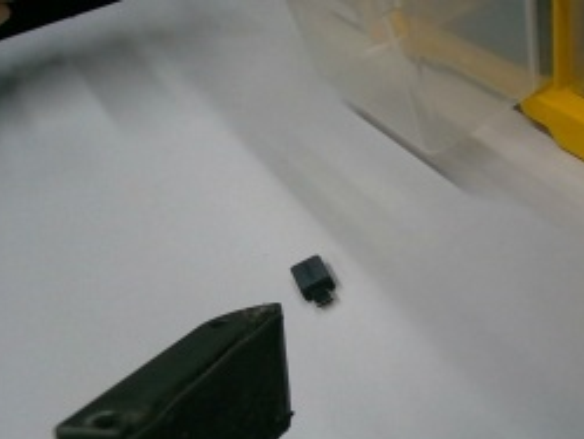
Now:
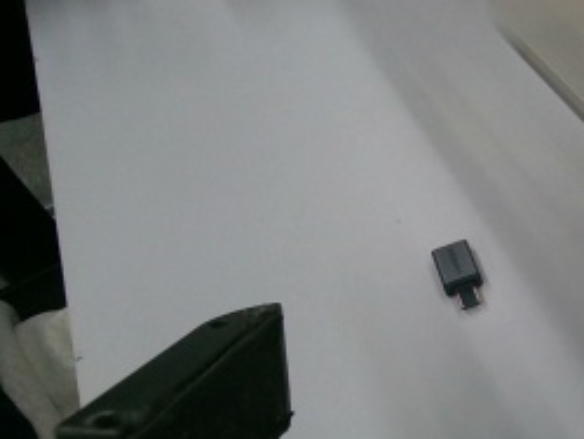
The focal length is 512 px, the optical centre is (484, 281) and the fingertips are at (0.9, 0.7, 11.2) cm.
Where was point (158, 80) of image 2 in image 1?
[50, 183]
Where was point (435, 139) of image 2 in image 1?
[292, 188]
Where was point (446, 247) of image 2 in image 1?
[302, 262]
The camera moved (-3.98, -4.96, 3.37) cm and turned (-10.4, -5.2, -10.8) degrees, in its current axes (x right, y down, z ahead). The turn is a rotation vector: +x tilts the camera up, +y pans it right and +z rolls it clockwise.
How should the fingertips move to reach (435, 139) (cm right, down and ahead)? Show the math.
Match in image 1: (292, 188)
Lens distortion: small
Without the rotation = (292, 188) rotated by (10.4, 5.2, 10.8) degrees = (364, 60)
Shift in y = 60 - 139 = -79 px
Pixels from centre = 60 - 281 = -221 px
Depth = (focal length * move down - pixels from centre * move ahead) / shift = (512 * (-4.96) - (-221) * 3.37) / (-79) = (-2539.52 - (-744.77)) / (-79) = -1794.75 / (-79) = 22.7 cm
Right of the camera = (x - centre x) * depth / focal length = (435 - 484) * 22.7 / 512 = -2.2 cm
Down from the camera = (y - centre y) * depth / focal length = (139 - 281) * 22.7 / 512 = -6.3 cm
Offset = (right, down, depth) - fingertips = (-2.2, -6.3, 22.7) - (0.9, 0.7, 11.2) = (-3.1, -7.0, 11.5) cm
Would the fingertips close on that exact spot? no
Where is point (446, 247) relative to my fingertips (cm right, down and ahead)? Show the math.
Match in image 1: (302, 262)
Lens distortion: small
Without the rotation = (302, 262) rotated by (10.4, 5.2, 10.8) degrees = (364, 140)
Shift in y = 140 - 247 = -107 px
Pixels from centre = 140 - 281 = -141 px
Depth = (focal length * move down - pixels from centre * move ahead) / shift = (512 * (-4.96) - (-141) * 3.37) / (-107) = (-2539.52 - (-475.17)) / (-107) = -2064.35 / (-107) = 19.3 cm
Right of the camera = (x - centre x) * depth / focal length = (446 - 484) * 19.3 / 512 = -1.4 cm
Down from the camera = (y - centre y) * depth / focal length = (247 - 281) * 19.3 / 512 = -1.3 cm
Offset = (right, down, depth) - fingertips = (-1.4, -1.3, 19.3) - (0.9, 0.7, 11.2) = (-2.3, -2.0, 8.1) cm
Would the fingertips close on that exact spot? no
